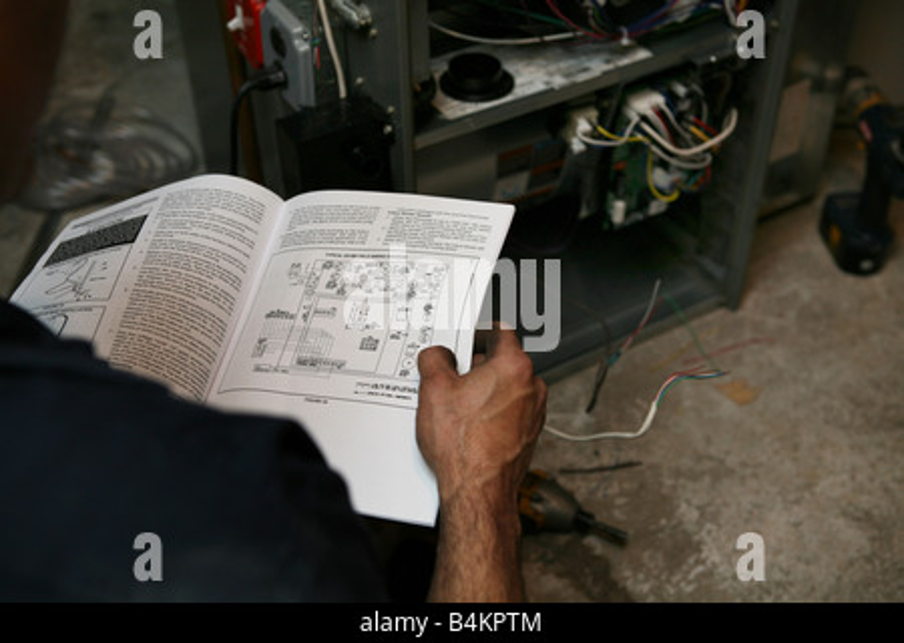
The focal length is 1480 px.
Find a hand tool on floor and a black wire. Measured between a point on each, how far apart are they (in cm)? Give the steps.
Hand tool on floor: at (559, 511), depth ≈ 166.7 cm
Black wire: at (240, 99), depth ≈ 155.2 cm
Offset across the image ≈ 56.4 cm
Depth offset = 166.7 - 155.2 = 11.5 cm
Distance = √(offset across the image² + depth offset²) = √(56.4² + 11.5²) = 57.6 cm
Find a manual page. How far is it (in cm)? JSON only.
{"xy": [364, 328], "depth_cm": 130.3}
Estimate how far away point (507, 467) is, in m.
1.252
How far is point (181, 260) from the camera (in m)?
1.314
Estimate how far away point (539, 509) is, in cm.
166.1
